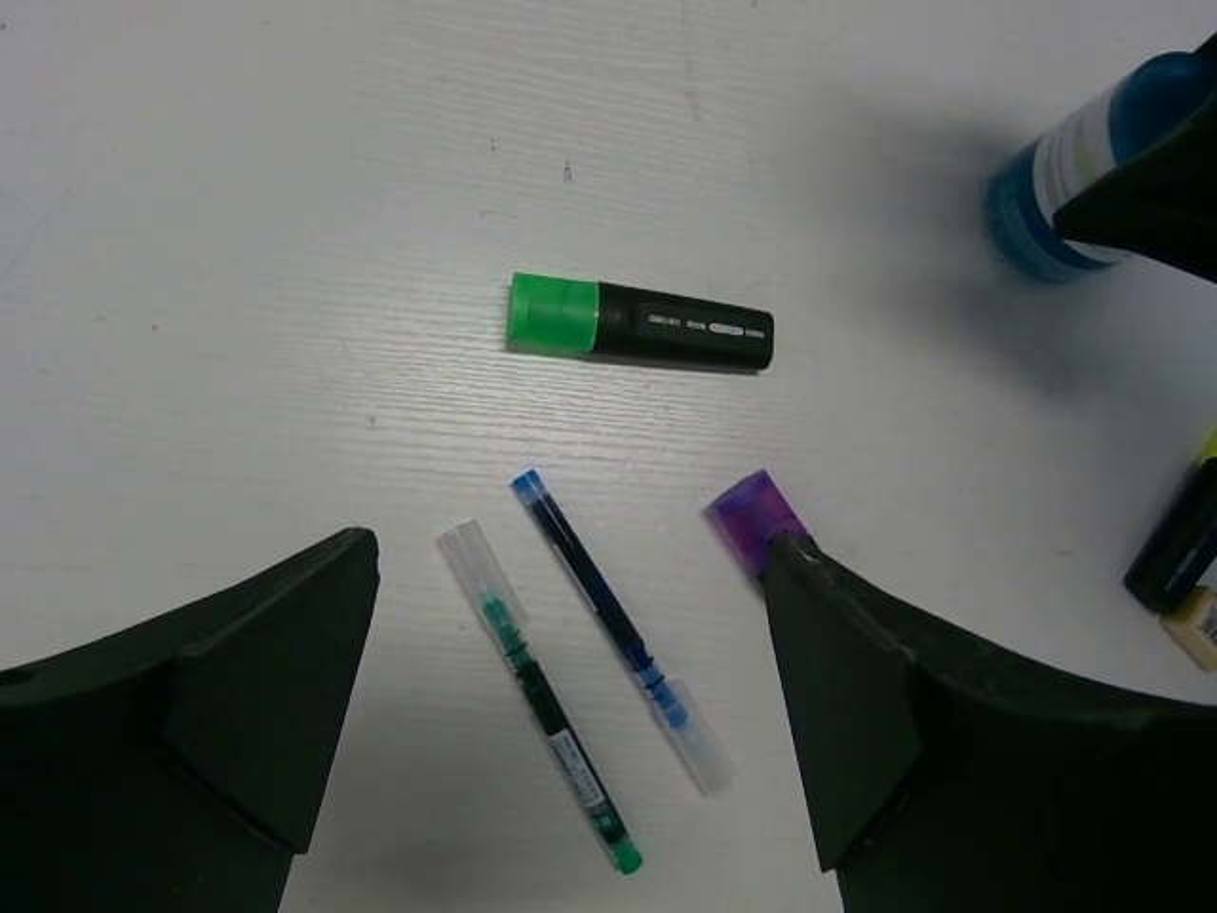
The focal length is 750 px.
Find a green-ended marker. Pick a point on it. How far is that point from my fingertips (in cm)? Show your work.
Where the fingertips would meet: pixel (567, 548), depth ~ 14.9 cm
Green-ended marker: pixel (466, 550), depth ~ 27.2 cm
Ahead = object depth - fingertip depth = 27.2 - 14.9 = 12.3 cm
Right of the fingertips ~ -4.1 cm
Down from the fingertips ~ 1.5 cm
Distance = sqrt(ahead**2 + right**2 + down**2) = sqrt(12.3**2 + (-4.1)**2 + 1.5**2) = 13.1 cm
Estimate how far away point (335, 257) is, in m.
0.28
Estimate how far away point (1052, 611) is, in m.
0.32
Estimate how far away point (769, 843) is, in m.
0.29
